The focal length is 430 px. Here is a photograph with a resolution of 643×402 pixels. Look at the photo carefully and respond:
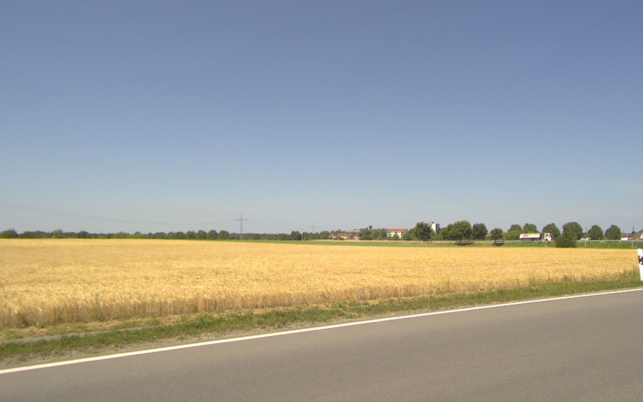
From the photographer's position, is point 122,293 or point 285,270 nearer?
point 122,293

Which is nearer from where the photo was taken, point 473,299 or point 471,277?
point 473,299

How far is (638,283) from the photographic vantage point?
1101 centimetres

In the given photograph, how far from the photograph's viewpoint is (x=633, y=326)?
6098 millimetres

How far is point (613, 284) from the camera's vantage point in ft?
35.3

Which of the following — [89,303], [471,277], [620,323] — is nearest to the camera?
[620,323]

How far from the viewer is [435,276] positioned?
18170 millimetres

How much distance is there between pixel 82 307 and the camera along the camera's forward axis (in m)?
11.9

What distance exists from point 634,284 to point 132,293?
13594 mm

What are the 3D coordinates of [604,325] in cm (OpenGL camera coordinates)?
(429, -180, -627)

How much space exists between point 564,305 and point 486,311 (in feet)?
6.16

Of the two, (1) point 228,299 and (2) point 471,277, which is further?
(2) point 471,277

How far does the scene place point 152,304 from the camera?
12790 mm

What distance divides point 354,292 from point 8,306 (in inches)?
409

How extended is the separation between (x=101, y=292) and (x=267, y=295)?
484 cm

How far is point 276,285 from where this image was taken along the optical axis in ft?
47.7

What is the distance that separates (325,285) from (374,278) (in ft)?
7.91

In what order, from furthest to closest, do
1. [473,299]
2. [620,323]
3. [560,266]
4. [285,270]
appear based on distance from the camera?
[560,266], [285,270], [473,299], [620,323]

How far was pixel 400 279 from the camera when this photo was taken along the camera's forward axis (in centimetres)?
1722

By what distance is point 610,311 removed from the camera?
7.25 meters

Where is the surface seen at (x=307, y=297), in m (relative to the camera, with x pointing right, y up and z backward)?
(-0.46, -3.24, -14.96)

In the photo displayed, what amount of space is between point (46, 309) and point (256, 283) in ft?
19.2

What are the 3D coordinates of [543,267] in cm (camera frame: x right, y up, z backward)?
(1175, -340, -2222)
